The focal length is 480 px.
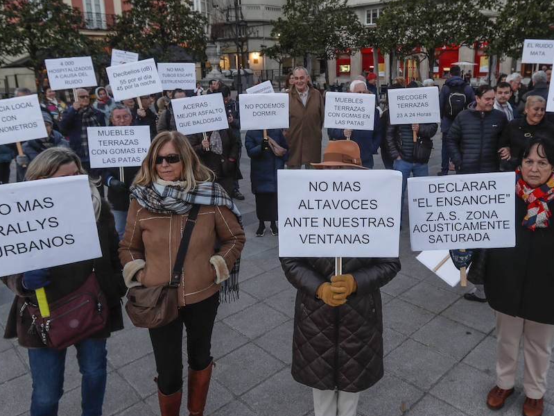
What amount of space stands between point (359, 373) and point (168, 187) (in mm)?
1567

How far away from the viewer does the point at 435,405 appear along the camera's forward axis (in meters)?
3.45

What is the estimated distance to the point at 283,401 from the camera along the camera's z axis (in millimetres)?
3629

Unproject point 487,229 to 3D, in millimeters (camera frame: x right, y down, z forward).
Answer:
(1309, 133, 2882)

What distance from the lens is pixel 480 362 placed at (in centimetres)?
392

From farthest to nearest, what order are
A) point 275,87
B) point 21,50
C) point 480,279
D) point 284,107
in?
point 275,87
point 21,50
point 284,107
point 480,279

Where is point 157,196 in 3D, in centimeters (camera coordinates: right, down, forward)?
(-69, -7, 294)

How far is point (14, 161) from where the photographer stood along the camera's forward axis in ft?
37.4

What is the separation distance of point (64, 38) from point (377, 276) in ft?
73.8

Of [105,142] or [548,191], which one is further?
[105,142]

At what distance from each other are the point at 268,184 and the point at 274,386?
385 centimetres

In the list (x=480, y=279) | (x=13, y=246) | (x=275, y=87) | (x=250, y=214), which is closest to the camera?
(x=13, y=246)

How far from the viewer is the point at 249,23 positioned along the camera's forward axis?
49857 millimetres

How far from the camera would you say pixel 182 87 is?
9898 mm

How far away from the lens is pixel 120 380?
13.3 feet

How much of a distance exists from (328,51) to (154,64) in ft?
100

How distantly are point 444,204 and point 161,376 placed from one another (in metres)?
2.07

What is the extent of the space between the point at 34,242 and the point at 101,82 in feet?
86.3

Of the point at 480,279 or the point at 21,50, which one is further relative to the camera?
the point at 21,50

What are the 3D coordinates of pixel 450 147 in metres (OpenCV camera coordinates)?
(2.30, -0.80, 6.23)

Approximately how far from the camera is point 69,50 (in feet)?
70.4

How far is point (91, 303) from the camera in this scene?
9.72 ft

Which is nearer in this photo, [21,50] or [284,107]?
[284,107]
